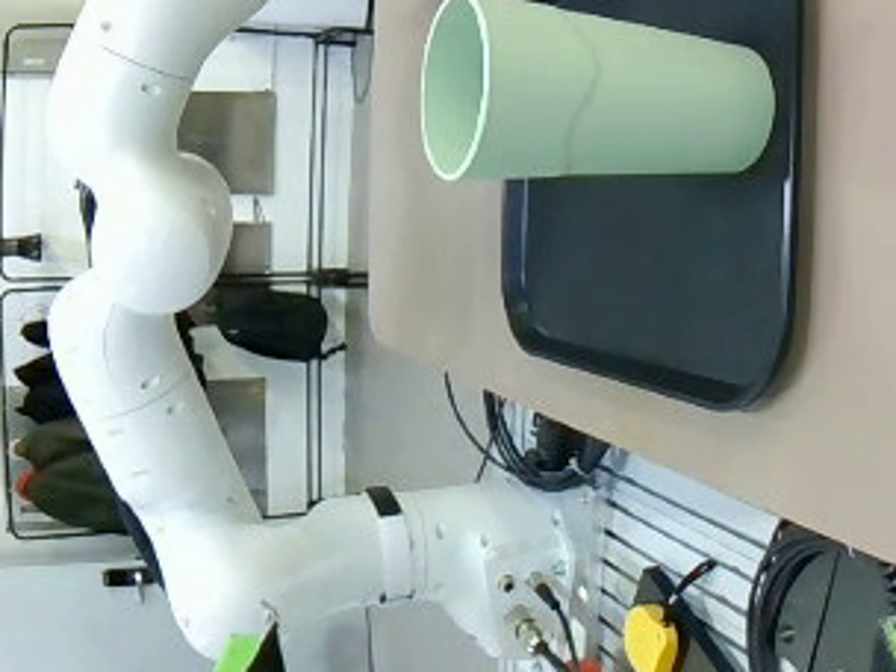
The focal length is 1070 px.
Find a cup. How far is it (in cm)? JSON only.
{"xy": [590, 86], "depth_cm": 46.0}
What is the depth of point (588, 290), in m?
0.701
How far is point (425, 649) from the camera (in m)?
3.922
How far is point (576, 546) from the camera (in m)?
1.013
